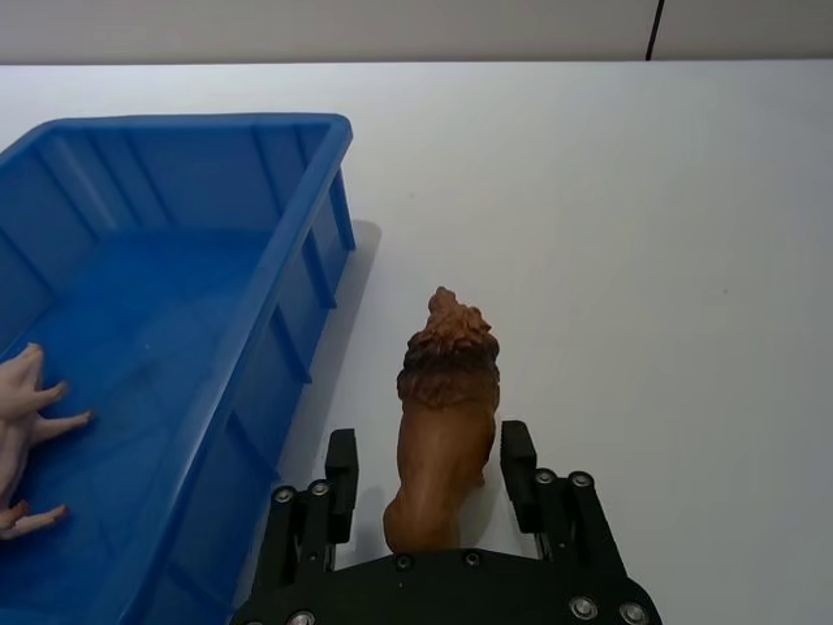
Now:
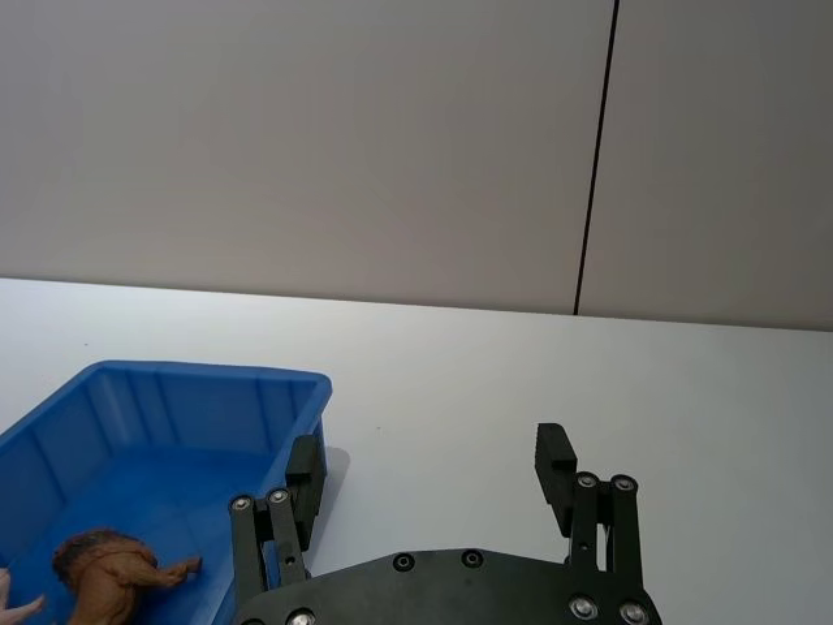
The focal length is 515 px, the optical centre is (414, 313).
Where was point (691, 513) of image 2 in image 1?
[814, 269]
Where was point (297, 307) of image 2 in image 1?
[300, 76]
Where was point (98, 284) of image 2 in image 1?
[60, 70]
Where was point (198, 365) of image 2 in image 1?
[176, 117]
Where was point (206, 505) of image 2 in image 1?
[215, 289]
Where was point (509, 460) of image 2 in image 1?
[578, 222]
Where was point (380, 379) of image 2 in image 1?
[410, 145]
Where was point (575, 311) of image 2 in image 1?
[648, 56]
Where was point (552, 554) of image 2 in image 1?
[640, 320]
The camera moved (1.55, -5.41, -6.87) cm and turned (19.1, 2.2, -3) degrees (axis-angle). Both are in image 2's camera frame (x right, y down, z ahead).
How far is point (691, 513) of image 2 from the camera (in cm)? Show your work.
Match in image 1: (814, 269)
Lens distortion: small
Corrected for the turn = (814, 269) rotated by (-19.1, -2.2, 3) degrees = (793, 463)
Parallax in x = 793 - 691 = 102 px
Pixels from centre = 793 - 414 = 379 px
Depth = (focal length × move right - pixels from centre × move ahead) / parallax = (515 × 1.55 - 379 × (-6.87)) / 102 = (798.25 - (-2603.73)) / 102 = 3401.98 / 102 = 33.4 cm
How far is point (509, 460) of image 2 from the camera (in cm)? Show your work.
Match in image 1: (578, 222)
Lens distortion: small
Corrected for the turn = (578, 222) rotated by (-19.1, -2.2, 3) degrees = (556, 403)
Parallax in y = 403 - 460 = -57 px
Pixels from centre = 403 - 313 = 90 px
Depth = (focal length × move down - pixels from centre × move ahead) / parallax = (515 × (-5.41) - 90 × (-6.87)) / (-57) = (-2786.15 - (-618.3)) / (-57) = -2167.85 / (-57) = 38.0 cm
